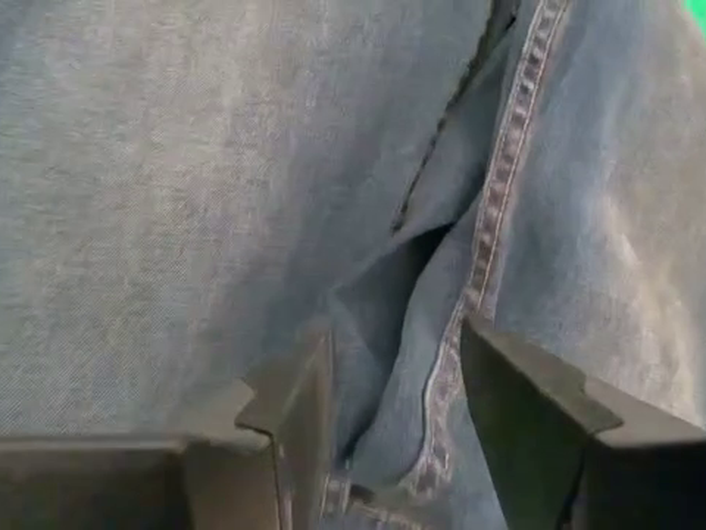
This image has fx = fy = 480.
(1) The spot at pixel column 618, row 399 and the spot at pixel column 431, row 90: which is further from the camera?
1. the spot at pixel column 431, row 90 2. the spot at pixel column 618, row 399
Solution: 1
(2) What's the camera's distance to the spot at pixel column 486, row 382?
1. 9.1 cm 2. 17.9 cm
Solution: 1
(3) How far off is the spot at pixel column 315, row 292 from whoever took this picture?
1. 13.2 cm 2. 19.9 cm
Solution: 2
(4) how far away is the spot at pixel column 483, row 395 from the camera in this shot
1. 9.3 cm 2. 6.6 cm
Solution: 1
